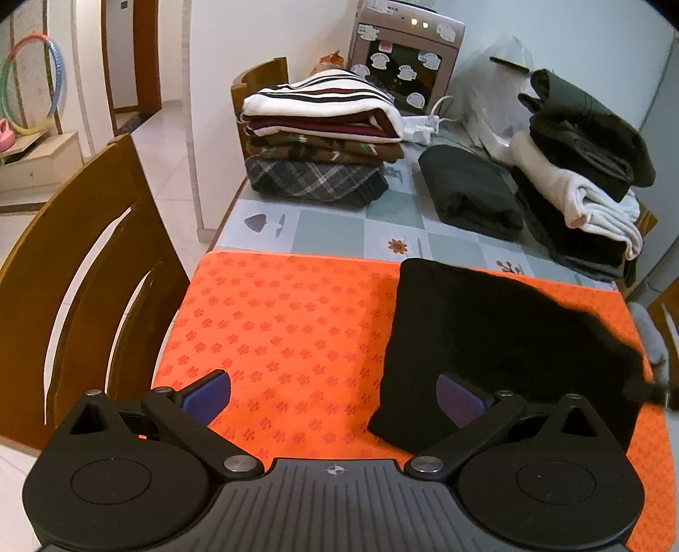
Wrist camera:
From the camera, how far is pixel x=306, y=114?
Roughly 0.360 meters.
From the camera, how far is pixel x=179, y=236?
Roughly 1.459 meters.
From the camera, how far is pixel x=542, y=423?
Roughly 0.078 meters.
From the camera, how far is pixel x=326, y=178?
Roughly 0.429 meters.
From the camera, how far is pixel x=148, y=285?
Roughly 0.464 meters.
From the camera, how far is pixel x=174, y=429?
Roughly 0.071 meters.
